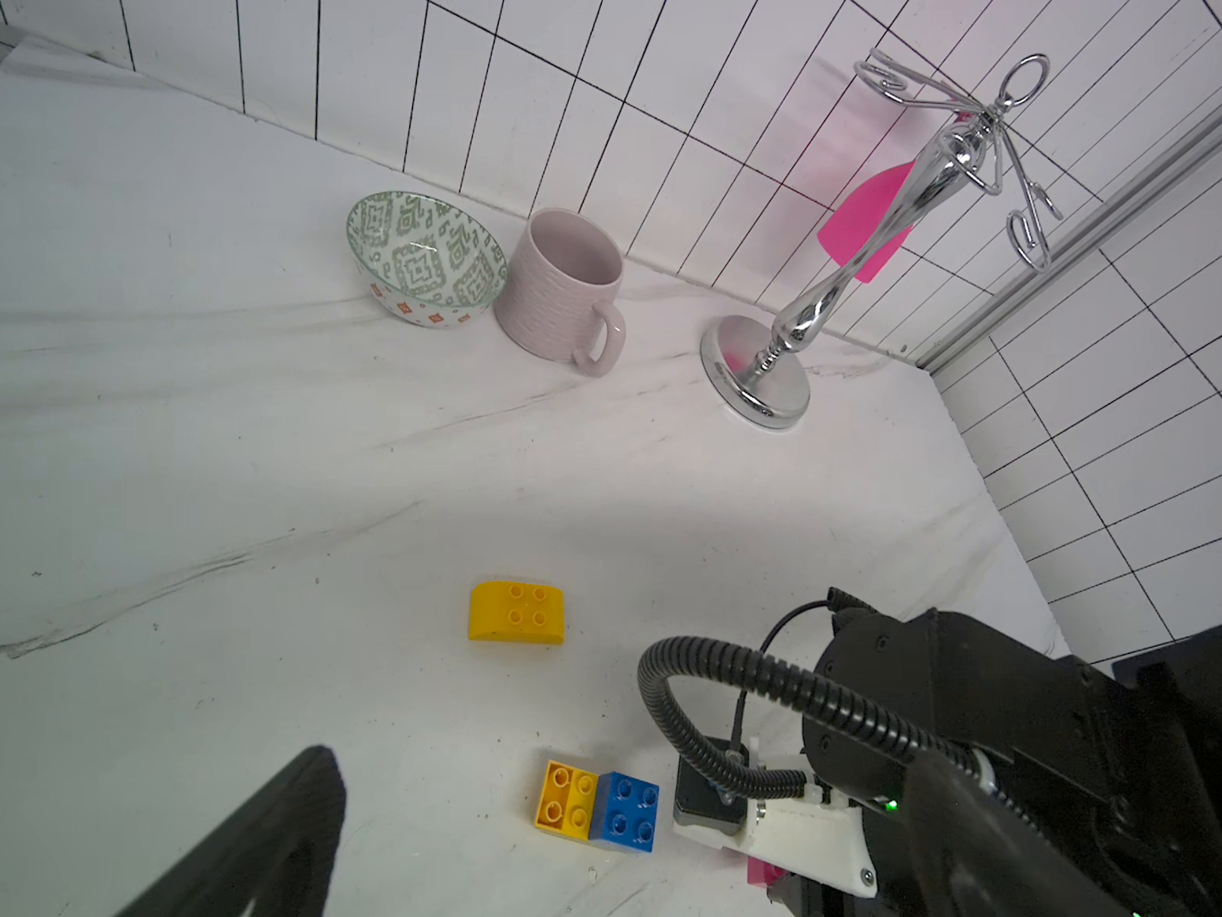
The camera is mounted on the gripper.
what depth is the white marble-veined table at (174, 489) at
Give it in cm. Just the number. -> 29.3
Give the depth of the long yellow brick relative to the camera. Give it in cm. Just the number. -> 33.7
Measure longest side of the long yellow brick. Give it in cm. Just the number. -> 6.0
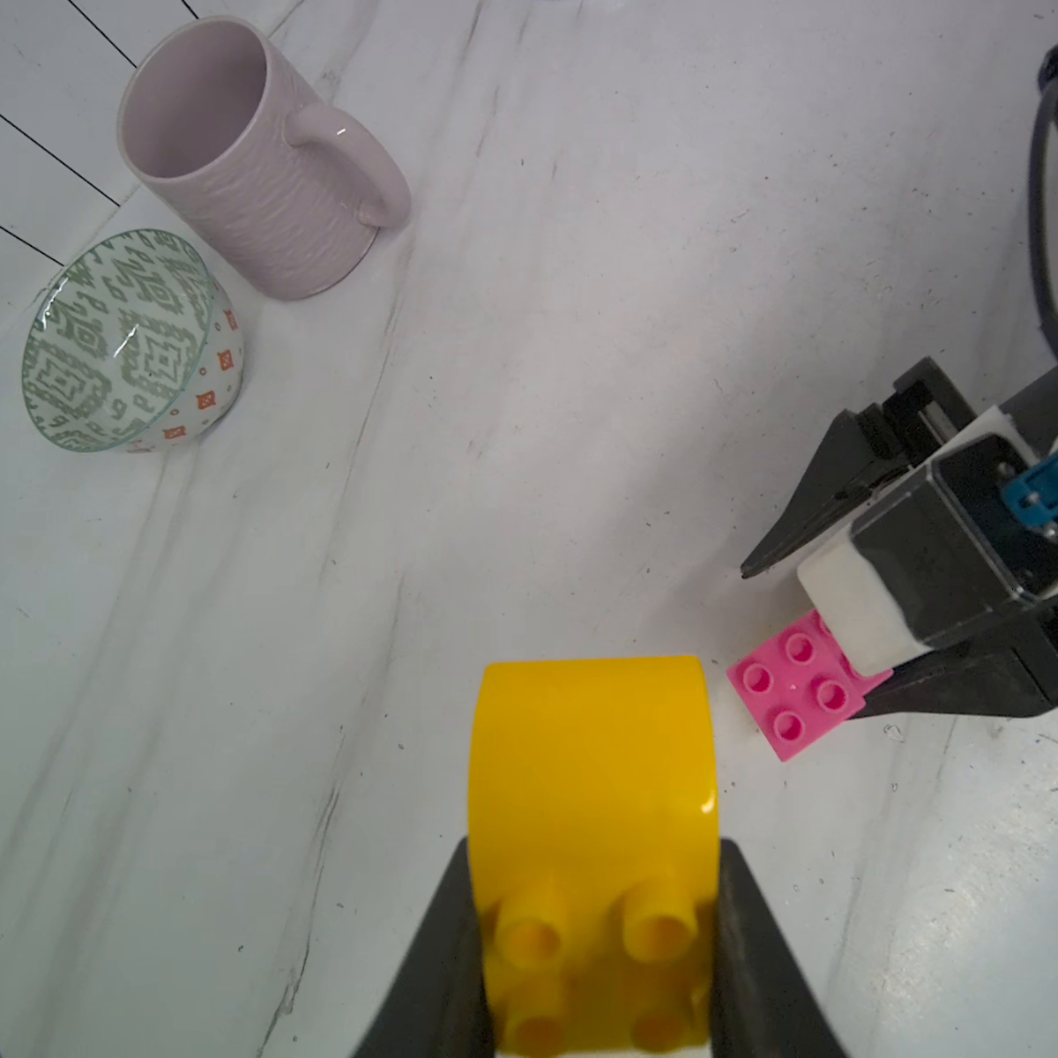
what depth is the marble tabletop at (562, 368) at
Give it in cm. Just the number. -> 30.5
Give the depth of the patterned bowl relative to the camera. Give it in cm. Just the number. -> 33.6
